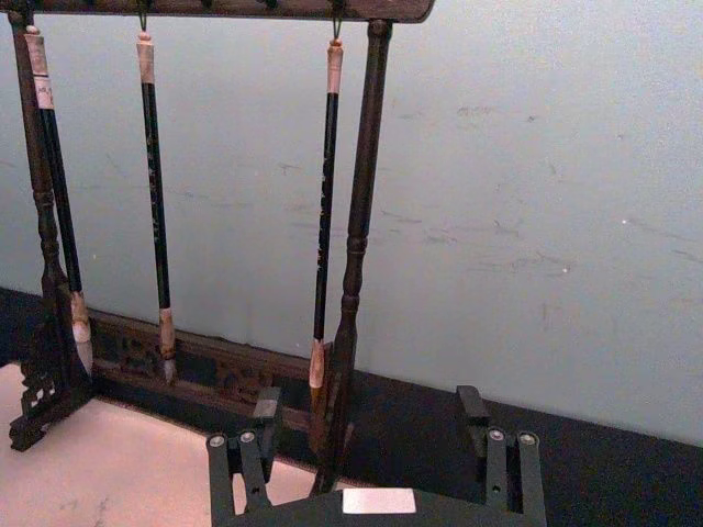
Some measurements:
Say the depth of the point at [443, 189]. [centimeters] 40.3 centimetres
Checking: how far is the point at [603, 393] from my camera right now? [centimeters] 42.5 centimetres
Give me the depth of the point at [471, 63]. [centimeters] 36.1 centimetres
